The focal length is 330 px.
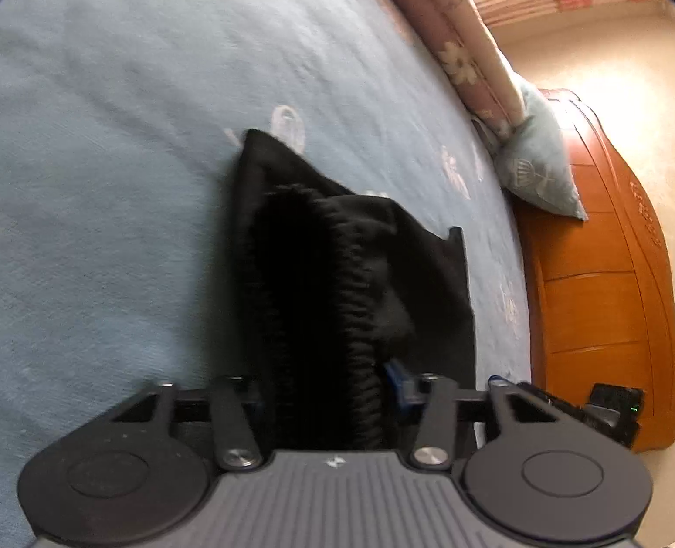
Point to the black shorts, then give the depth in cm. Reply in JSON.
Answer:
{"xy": [339, 270], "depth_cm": 11.7}

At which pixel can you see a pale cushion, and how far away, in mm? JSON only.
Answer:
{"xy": [539, 166], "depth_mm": 876}

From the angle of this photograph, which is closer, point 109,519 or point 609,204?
point 109,519

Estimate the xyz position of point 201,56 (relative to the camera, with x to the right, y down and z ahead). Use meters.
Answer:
(-0.068, -0.111, 0.128)

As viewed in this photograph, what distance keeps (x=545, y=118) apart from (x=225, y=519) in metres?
1.32

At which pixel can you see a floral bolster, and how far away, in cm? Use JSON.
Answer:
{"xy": [461, 57], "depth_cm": 70.0}

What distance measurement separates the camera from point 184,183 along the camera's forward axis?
0.380 feet

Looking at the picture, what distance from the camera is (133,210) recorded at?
0.319 ft

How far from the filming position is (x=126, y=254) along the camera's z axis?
0.307 ft

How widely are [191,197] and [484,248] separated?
51.6 centimetres

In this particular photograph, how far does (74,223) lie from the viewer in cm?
7.9

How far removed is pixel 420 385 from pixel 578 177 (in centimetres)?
135.3

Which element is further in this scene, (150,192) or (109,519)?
(150,192)

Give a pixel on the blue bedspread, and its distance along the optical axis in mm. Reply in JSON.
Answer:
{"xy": [120, 209], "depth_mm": 93}

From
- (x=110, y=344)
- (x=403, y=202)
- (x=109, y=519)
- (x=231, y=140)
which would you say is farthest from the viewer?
(x=403, y=202)

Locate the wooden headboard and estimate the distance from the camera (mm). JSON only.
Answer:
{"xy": [600, 275], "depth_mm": 818}

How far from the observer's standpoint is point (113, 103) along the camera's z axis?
91 millimetres

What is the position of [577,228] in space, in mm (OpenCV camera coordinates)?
(847, -169, 915)

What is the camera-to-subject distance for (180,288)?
108 millimetres

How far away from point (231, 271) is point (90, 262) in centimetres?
5.8

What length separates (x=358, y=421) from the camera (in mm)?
106

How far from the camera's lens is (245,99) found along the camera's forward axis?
14.8cm
